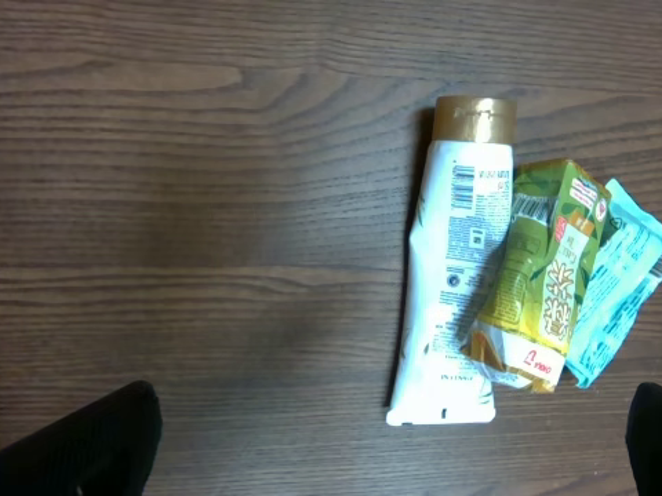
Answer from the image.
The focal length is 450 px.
left/right shift for the white barcode at (462, 171) ... Right 0.044 m.
the teal packet at (640, 256) lateral offset from jaws ... Right 0.167 m.
jaw tips to the teal packet at (640, 256) forward along the gripper's pointing direction ... 0.191 m.
the green packet at (524, 324) separation from fingertips ... 0.166 m.
